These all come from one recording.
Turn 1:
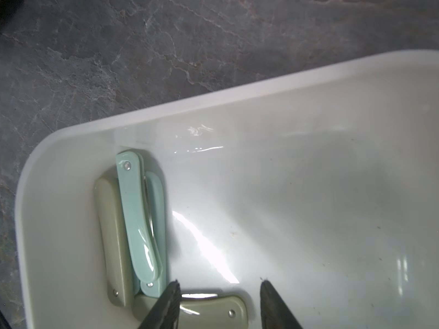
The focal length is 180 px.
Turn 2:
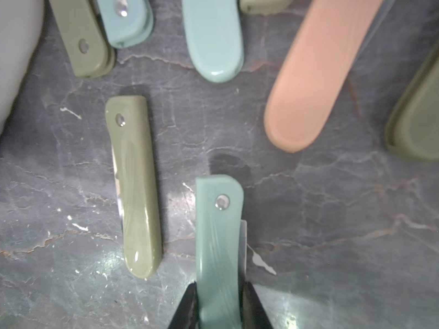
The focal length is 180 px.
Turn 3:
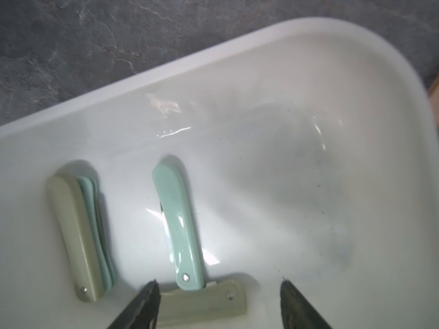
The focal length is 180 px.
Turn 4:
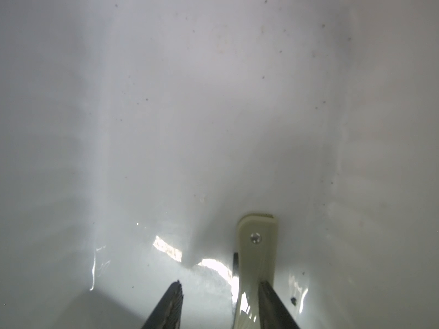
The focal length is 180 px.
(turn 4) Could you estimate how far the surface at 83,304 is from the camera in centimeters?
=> approximately 12 centimeters
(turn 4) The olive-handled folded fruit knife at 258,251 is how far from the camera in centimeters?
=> approximately 10 centimeters
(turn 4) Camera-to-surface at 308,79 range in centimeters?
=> approximately 9 centimeters
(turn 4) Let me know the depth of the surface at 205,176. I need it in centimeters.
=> approximately 10 centimeters
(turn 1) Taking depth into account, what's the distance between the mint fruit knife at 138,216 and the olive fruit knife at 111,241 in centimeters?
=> approximately 3 centimeters
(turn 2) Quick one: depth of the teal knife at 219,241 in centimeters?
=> approximately 8 centimeters
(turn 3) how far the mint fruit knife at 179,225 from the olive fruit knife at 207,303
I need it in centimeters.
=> approximately 6 centimeters
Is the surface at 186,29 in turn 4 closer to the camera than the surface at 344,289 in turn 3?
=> yes
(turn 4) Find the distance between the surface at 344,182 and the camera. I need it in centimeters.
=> approximately 10 centimeters
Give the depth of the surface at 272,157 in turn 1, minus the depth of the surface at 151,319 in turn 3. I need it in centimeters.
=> 6 centimeters
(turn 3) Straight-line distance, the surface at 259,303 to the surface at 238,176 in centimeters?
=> approximately 10 centimeters
